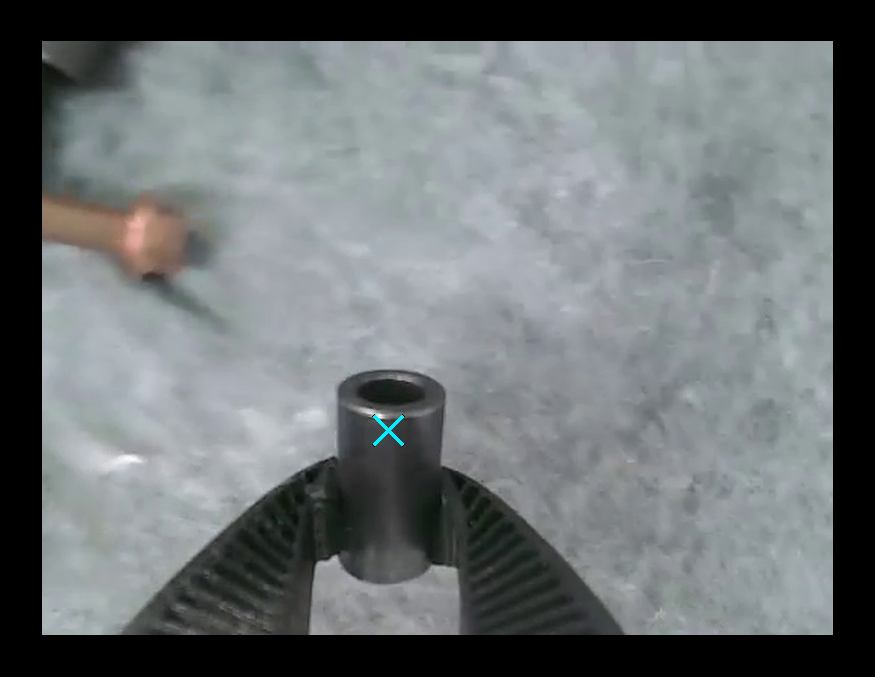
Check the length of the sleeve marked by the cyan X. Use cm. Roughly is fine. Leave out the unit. 4
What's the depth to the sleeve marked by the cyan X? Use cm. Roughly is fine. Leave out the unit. 11
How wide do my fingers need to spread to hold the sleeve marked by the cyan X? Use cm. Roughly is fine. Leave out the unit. 2
